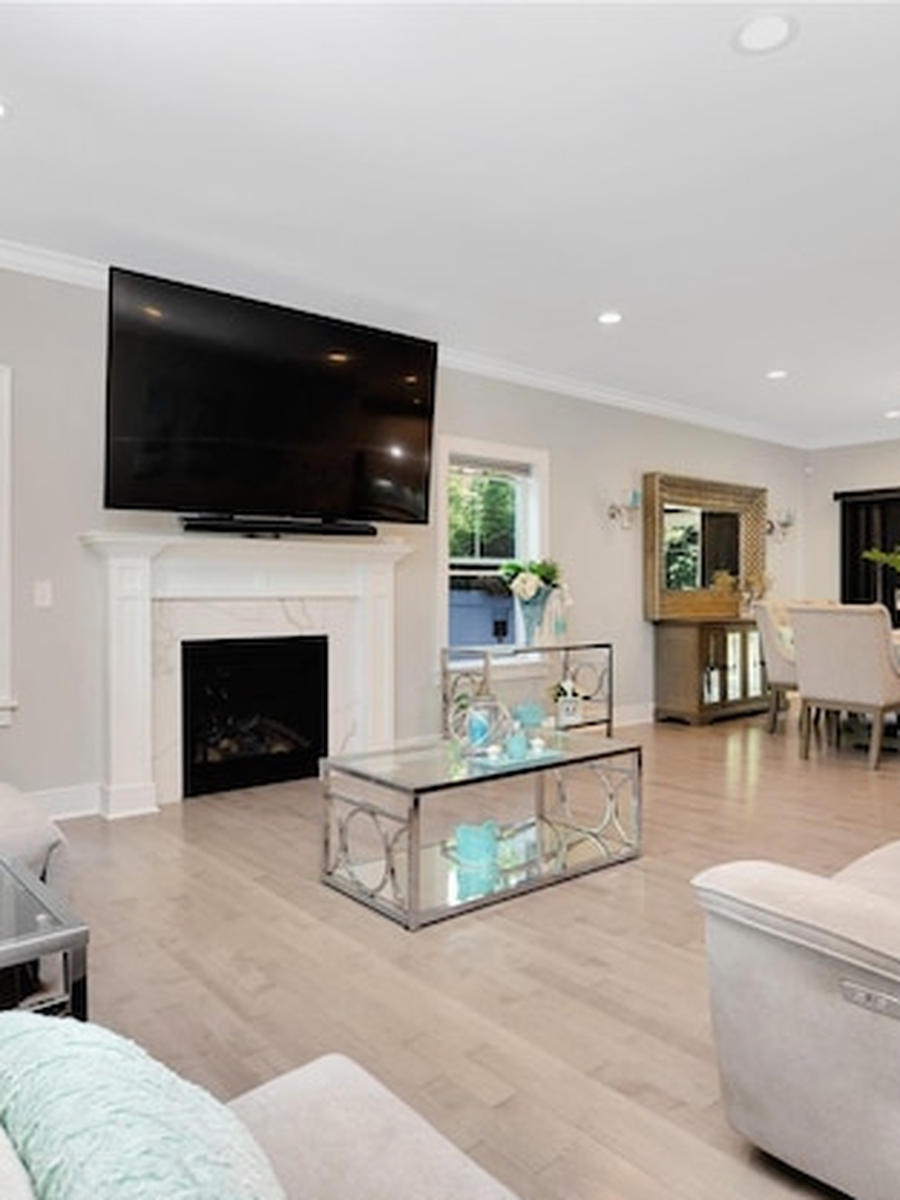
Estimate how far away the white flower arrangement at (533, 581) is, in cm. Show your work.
Edge pixels: (500, 576), (560, 576)
True size ≈ 40.8 cm
Size in the image = 560 − 500 = 60 px
Focal length ≈ 830 px
Depth = focal length × true size ÷ size in the image = 830 × 40.8 ÷ 60 = 564.4 cm
